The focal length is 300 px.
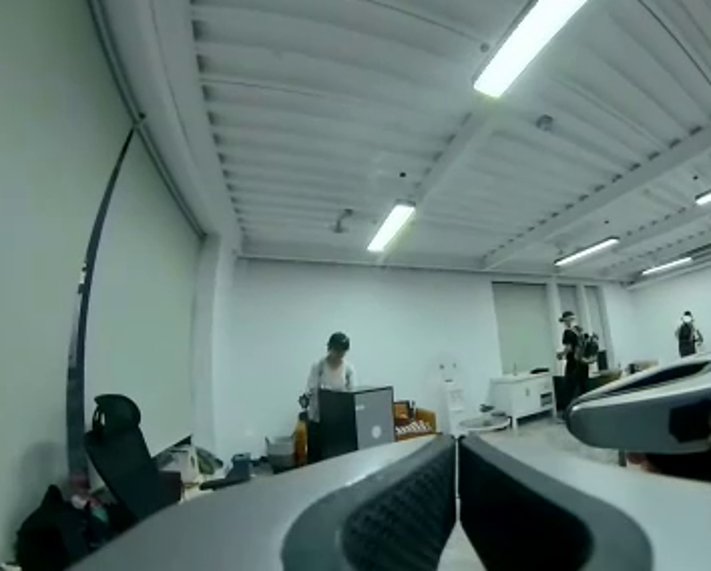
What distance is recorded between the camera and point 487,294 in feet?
16.356

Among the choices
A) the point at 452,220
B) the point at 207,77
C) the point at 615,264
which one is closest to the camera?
the point at 207,77

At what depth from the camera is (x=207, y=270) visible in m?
3.353

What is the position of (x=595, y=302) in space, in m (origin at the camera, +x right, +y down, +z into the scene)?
(4.320, 0.338, 4.341)

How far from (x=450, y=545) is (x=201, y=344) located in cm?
285.5

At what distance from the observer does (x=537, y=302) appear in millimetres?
5067

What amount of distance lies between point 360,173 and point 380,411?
6.853 ft

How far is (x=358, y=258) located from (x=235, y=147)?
2.490 m

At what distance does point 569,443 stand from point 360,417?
277.5 cm

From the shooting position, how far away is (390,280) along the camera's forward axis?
4740mm

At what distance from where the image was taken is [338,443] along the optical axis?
2042 millimetres

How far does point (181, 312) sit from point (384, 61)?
2722 mm

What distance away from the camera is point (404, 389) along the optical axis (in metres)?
4.267

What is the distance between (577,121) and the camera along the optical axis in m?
1.755

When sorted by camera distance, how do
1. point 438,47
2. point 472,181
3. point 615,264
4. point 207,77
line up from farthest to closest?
point 615,264 > point 472,181 > point 207,77 > point 438,47

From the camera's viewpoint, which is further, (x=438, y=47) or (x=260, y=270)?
(x=260, y=270)

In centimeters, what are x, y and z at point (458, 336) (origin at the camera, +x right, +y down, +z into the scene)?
(164.1, 85.0, 465.2)

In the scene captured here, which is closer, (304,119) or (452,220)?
(304,119)

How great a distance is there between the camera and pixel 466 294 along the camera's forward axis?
490.5cm

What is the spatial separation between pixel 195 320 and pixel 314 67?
262.4 cm

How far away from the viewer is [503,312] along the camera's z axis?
4.866 metres

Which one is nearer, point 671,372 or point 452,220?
point 671,372

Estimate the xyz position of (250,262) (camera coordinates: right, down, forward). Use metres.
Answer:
(-1.506, -0.321, 4.439)
